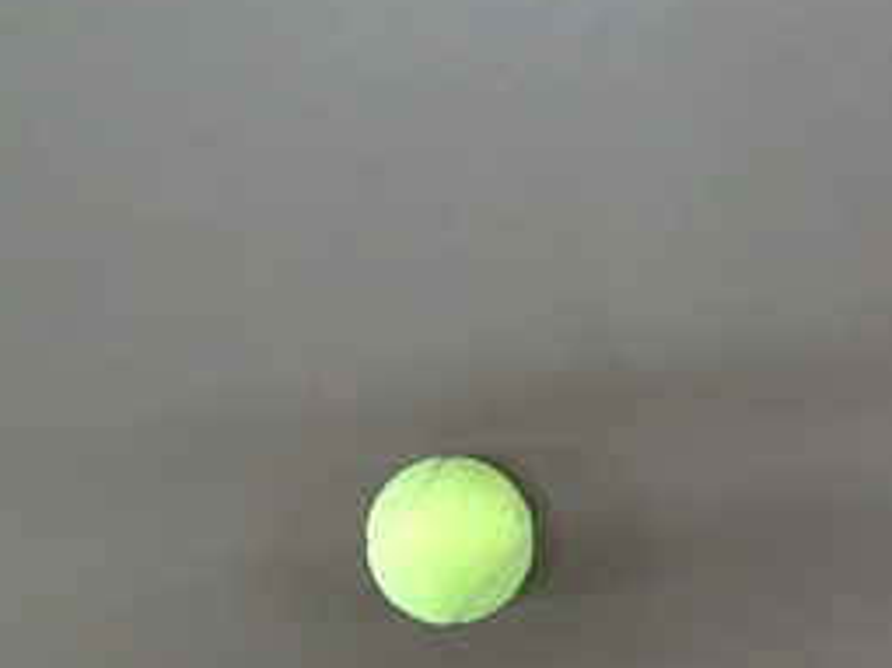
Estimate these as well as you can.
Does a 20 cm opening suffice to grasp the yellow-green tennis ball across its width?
yes
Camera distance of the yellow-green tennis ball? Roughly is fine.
51 cm
